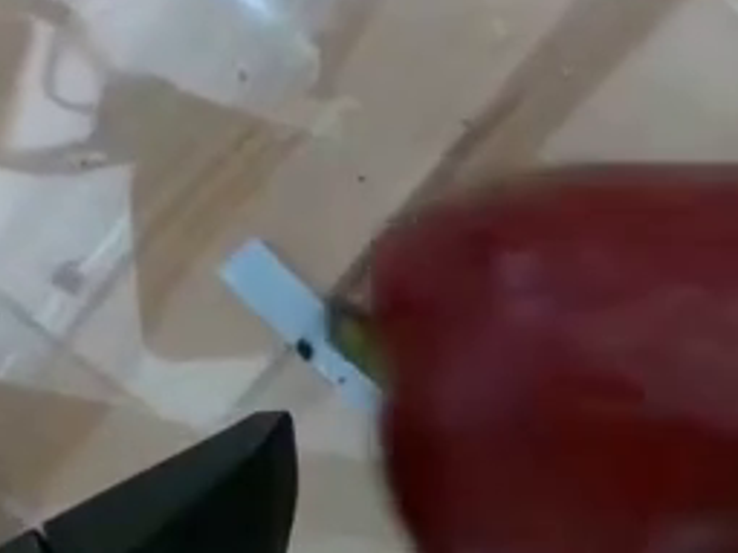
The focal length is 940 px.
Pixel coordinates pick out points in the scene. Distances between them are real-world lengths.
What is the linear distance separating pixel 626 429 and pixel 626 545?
0.56 inches

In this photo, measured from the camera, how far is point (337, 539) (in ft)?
0.585

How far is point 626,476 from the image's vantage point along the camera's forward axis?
10.9 cm

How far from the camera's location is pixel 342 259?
16.5 cm

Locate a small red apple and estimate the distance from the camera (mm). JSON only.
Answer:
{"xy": [655, 386], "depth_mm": 109}

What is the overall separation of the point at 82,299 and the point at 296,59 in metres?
0.055

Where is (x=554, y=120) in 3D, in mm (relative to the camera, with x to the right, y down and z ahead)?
(32, -27, 158)

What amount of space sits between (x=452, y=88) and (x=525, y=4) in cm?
1.8

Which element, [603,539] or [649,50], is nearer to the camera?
[603,539]

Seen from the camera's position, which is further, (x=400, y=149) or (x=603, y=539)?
(x=400, y=149)

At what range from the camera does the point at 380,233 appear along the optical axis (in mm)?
164

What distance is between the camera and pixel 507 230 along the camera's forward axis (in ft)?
0.389

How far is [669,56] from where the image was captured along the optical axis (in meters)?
0.154

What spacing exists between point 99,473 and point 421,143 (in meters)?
0.083

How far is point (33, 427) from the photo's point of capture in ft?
0.575

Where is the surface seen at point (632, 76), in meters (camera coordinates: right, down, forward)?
(0.045, -0.034, 0.155)

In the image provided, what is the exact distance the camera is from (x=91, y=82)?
160 millimetres
